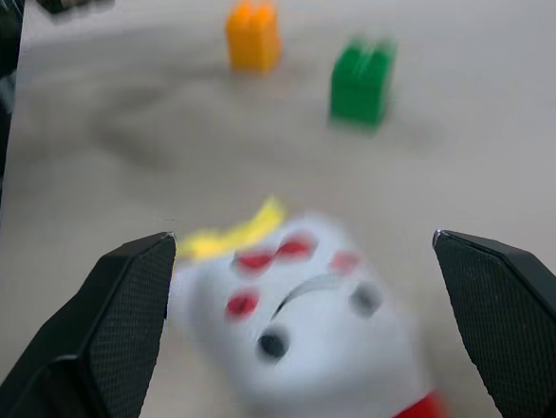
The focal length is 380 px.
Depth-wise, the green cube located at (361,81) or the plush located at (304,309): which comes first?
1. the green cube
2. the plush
2.
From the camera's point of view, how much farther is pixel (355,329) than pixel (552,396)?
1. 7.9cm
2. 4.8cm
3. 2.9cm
2.
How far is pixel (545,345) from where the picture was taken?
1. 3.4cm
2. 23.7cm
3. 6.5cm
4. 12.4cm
3.
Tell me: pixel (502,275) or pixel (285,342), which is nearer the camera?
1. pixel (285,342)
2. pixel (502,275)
2.
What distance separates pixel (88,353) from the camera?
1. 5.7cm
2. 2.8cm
1.
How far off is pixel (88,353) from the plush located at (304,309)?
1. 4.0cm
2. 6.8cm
2.
